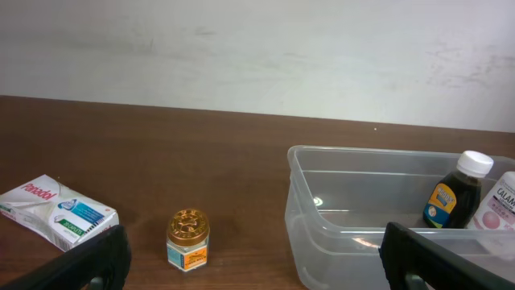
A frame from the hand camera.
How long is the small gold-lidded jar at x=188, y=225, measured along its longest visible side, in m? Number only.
0.059
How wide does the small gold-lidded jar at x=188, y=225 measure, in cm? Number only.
3.8
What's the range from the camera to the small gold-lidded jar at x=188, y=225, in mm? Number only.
246
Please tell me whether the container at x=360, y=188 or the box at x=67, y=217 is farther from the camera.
container
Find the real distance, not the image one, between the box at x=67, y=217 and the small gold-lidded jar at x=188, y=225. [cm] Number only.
12.4
